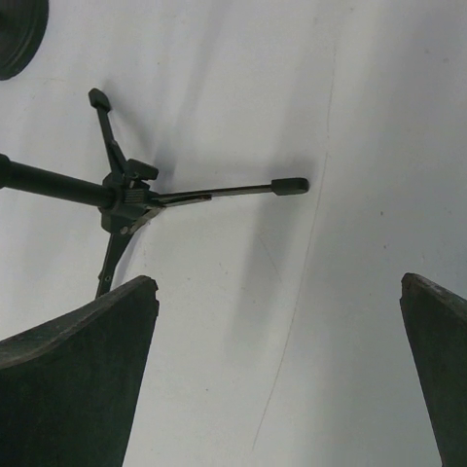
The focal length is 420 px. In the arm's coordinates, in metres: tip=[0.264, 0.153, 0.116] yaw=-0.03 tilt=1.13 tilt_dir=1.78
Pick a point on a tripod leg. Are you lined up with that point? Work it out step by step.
Tripod leg: pixel (120, 238)
Where the gripper would land, going straight down: (361, 295)
Offset right in the image: about -0.162 m
Offset up in the image: about 0.041 m
Image right, in the arm's axes = (cos(yaw), sin(yaw)) = (cos(-0.03), sin(-0.03)) = (1.000, -0.030)
Image up, in the arm's axes = (-sin(yaw), cos(yaw)) = (0.030, 1.000)
Move = offset right * image right + offset up * image up = -0.162 * (1.000, -0.030) + 0.041 * (0.030, 1.000) = (-0.161, 0.046) m
New position = tip + move = (0.264, 0.153) + (-0.161, 0.046) = (0.103, 0.199) m
Distance to move = sqrt((-0.161)^2 + 0.046^2) = 0.167 m
Lined up (within 0.02 m)? 0.167 >= 0.02, so no
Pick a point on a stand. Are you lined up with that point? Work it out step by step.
Stand: pixel (8, 24)
Where the gripper would land, going straight down: (361, 295)
Offset right in the image: about -0.331 m
Offset up in the image: about 0.266 m
Image right, in the arm's axes = (cos(yaw), sin(yaw)) = (cos(-0.03), sin(-0.03)) = (1.000, -0.030)
Image up, in the arm's axes = (-sin(yaw), cos(yaw)) = (0.030, 1.000)
Move = offset right * image right + offset up * image up = -0.331 * (1.000, -0.030) + 0.266 * (0.030, 1.000) = (-0.323, 0.276) m
New position = tip + move = (0.264, 0.153) + (-0.323, 0.276) = (-0.059, 0.429) m
Distance to move = sqrt((-0.323)^2 + 0.276^2) = 0.425 m
Lined up (within 0.02 m)? 0.425 >= 0.02, so no
